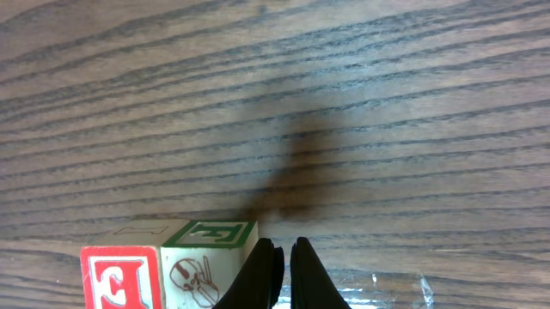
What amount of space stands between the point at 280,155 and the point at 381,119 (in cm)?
4.4

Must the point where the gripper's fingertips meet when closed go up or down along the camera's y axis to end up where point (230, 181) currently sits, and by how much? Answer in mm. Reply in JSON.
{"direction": "up", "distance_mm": 22}

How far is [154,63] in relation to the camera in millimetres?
121

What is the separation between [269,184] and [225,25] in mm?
69

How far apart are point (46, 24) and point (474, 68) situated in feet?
0.601

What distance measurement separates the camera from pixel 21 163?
133mm

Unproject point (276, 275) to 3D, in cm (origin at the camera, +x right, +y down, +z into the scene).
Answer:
(0.0, 3.9, 9.0)

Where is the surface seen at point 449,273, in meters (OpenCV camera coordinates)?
(0.072, 0.049, 0.115)

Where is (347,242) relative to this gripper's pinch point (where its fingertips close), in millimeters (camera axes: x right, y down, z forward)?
(31, 4, 23)

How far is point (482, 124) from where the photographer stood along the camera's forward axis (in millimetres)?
108

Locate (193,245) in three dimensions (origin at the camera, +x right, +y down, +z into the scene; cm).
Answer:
(-2.9, 3.1, 9.7)

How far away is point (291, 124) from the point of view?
11.7cm

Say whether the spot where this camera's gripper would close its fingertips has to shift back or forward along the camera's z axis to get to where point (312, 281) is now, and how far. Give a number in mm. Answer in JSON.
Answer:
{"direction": "back", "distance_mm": 29}

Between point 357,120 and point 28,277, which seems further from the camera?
point 28,277

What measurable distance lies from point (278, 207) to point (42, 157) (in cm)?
11.4

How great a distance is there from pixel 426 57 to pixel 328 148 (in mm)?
52

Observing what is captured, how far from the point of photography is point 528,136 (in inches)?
4.21

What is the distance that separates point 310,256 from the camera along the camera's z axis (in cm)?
8.0

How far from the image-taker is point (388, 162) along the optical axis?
11.4 centimetres

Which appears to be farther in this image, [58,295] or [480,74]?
[58,295]

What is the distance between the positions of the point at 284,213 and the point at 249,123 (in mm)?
41

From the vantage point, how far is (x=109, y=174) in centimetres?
12.8

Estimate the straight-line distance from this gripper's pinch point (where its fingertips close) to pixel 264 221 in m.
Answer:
0.027

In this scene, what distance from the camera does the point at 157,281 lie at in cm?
9.6
